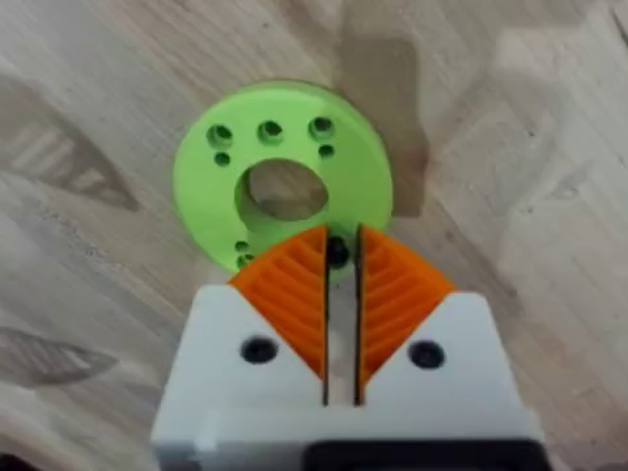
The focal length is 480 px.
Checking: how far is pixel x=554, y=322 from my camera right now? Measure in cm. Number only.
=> 23.6
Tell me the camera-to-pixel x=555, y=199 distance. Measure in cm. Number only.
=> 20.3
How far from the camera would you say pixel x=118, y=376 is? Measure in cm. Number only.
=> 27.7
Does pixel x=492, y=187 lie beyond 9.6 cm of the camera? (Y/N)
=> Y
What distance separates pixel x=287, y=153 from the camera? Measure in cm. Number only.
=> 20.0
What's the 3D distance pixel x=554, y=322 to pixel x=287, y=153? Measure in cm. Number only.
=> 15.7
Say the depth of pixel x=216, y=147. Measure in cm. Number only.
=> 19.3
